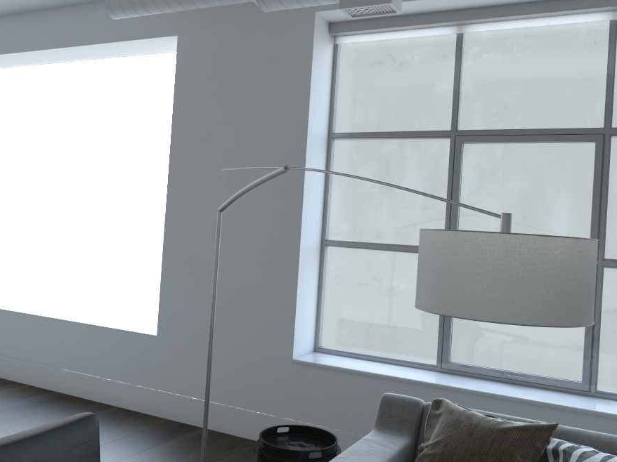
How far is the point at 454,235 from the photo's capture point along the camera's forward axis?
1449mm

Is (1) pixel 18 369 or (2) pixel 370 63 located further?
(2) pixel 370 63

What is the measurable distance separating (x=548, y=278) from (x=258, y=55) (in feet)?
11.2

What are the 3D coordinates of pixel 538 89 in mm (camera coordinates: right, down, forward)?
(6923, -4261, 18700)

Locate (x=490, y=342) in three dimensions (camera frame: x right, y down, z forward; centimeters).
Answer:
(502, 309, 1727)

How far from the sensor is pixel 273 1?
140 inches

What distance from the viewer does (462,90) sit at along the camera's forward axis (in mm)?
18291

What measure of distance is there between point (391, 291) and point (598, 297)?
12.7 m

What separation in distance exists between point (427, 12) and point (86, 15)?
9.39 feet

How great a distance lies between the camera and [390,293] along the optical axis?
1637 cm

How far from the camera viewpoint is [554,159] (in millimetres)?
18696

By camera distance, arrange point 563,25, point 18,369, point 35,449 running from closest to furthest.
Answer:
1. point 35,449
2. point 18,369
3. point 563,25

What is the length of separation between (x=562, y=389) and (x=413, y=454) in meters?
1.34

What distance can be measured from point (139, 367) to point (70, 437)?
2571 millimetres

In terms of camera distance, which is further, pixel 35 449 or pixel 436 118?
pixel 436 118

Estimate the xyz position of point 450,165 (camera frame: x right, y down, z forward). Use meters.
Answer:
(0.93, -0.43, 4.06)

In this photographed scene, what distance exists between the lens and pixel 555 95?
18.9 metres

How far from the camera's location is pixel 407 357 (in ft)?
52.5

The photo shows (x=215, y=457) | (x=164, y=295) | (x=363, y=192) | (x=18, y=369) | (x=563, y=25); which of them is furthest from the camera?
(x=563, y=25)

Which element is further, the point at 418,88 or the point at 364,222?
the point at 418,88

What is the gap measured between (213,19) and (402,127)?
13260mm

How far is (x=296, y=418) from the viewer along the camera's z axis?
13.6ft

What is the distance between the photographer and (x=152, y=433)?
4.28 meters
